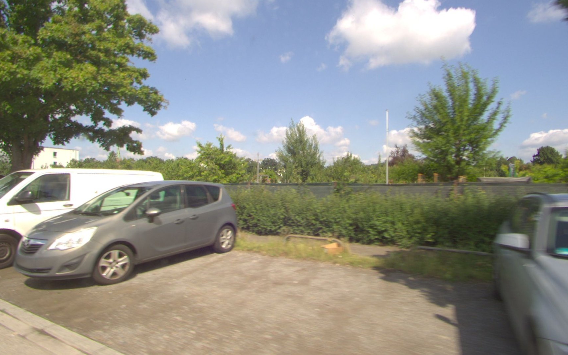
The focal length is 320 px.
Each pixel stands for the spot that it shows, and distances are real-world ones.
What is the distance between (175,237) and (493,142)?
33.3 ft

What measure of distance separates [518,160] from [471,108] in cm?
863

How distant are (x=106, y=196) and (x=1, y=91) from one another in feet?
11.5

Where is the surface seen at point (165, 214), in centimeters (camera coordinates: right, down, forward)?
(-216, 66, 590)

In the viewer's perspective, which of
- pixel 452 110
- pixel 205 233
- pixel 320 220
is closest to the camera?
pixel 205 233

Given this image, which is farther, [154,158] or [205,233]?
[154,158]

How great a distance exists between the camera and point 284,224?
31.6 ft

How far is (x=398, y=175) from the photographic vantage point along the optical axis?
16.0 m

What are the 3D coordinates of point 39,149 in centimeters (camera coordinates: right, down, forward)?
(-679, -75, 897)

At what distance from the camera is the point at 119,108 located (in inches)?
356

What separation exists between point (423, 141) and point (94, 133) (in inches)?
442

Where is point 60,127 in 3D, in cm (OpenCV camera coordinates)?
(-608, -131, 881)

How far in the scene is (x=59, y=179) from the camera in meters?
7.61

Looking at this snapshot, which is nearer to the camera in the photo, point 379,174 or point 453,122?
point 453,122

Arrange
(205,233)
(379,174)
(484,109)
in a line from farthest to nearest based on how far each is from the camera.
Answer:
(379,174)
(484,109)
(205,233)

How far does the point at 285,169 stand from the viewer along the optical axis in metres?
30.2

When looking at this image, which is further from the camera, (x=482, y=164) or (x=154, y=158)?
(x=154, y=158)

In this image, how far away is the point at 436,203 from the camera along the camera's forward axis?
25.8 feet

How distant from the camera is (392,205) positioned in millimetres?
8244

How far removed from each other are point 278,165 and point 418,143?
23.8 meters

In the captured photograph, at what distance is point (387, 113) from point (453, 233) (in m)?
8.34

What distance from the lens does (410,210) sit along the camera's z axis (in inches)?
327

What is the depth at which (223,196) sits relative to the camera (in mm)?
7408
